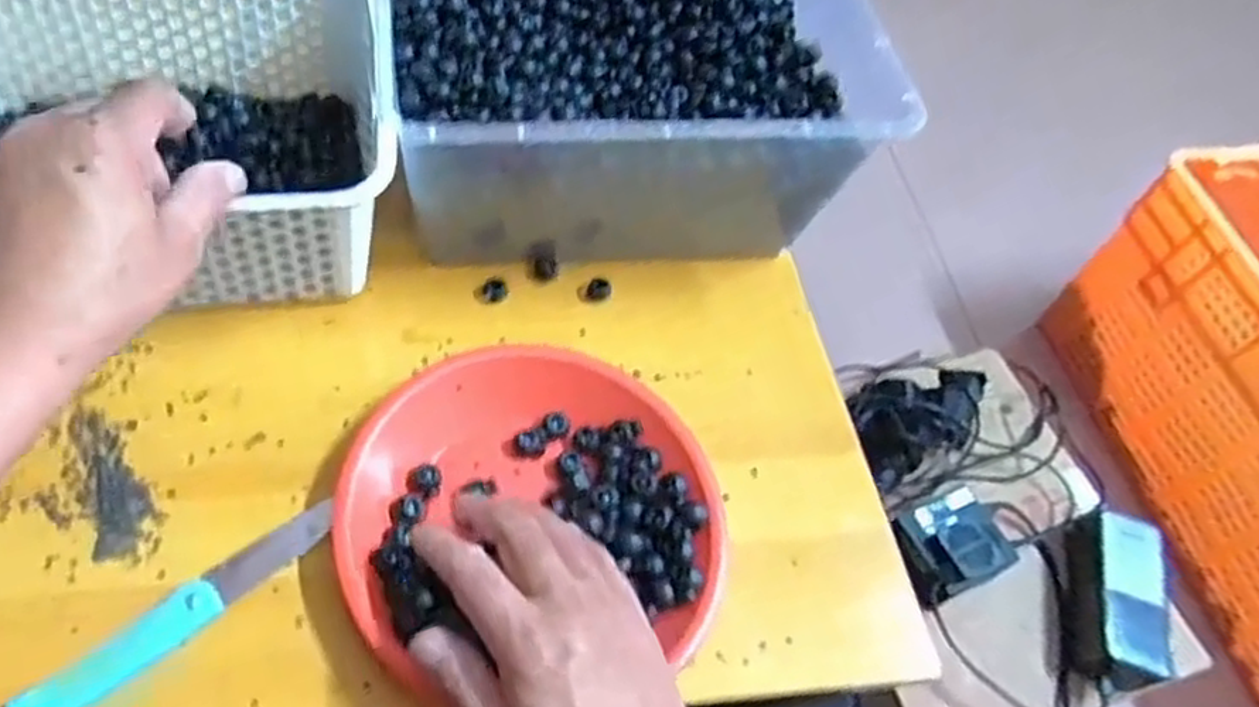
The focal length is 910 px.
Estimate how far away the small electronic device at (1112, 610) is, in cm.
73.9
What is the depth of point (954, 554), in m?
0.734
